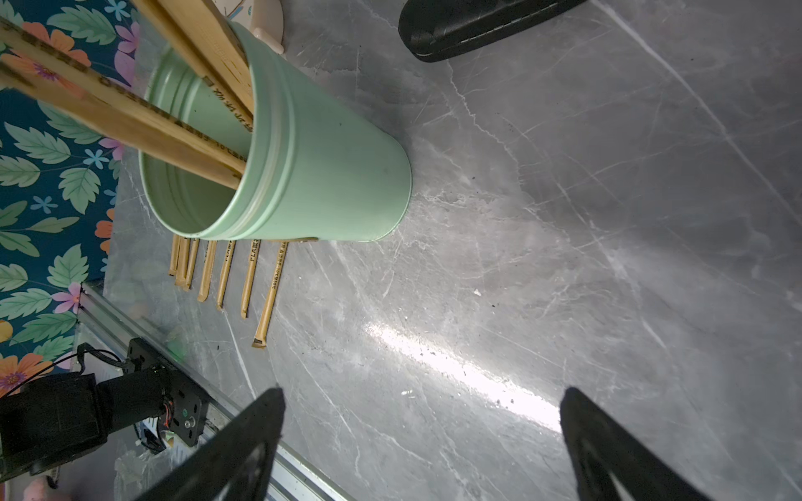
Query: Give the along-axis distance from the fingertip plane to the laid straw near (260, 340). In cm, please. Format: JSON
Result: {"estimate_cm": 19.1}
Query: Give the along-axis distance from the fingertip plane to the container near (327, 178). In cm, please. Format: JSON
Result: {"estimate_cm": 10.0}
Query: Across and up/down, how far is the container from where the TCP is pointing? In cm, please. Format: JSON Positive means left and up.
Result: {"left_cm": 5.2, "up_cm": 4.6}
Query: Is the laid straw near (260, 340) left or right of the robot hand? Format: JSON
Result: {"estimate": "left"}
